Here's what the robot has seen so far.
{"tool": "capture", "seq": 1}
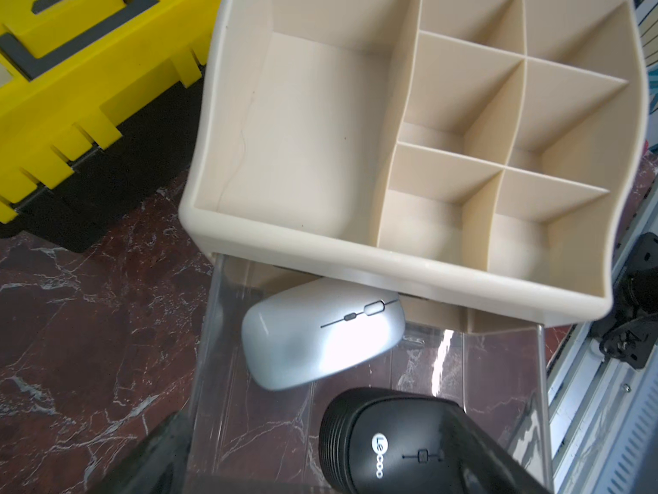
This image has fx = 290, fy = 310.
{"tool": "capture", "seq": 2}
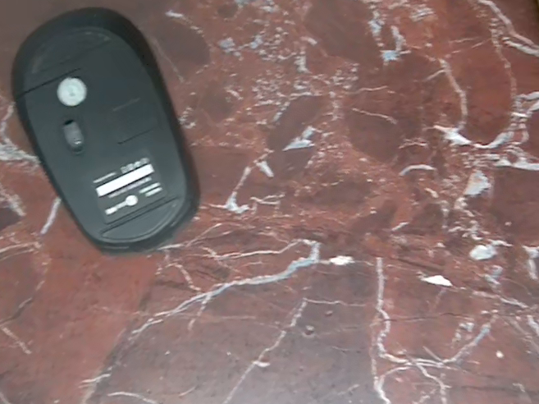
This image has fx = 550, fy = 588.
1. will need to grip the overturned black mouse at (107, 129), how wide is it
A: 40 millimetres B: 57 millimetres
B
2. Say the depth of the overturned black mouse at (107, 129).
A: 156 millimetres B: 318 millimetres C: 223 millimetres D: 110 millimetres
C
